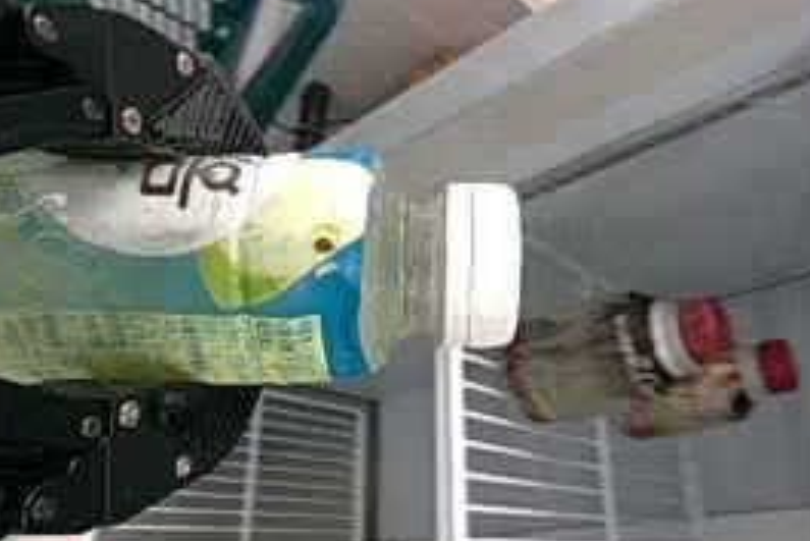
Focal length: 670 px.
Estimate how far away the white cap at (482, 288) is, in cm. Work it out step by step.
True size ≈ 4.0 cm
Endpoints: (482, 184), (482, 346)
Apparent size = 346 - 184 = 162 px
Depth = focal length · true size / apparent size = 670 · 4.0 / 162 = 16.5 cm
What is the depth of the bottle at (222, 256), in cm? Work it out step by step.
True size ≈ 5.1 cm
Endpoints: (221, 161), (224, 384)
Apparent size = √((224 - 221)² + (384 - 161)²) = 223 px
Depth = focal length · true size / apparent size = 670 · 5.1 / 223 = 15.3 cm
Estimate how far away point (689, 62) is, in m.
0.336
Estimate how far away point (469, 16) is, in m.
1.282
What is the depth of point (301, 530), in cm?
79.3
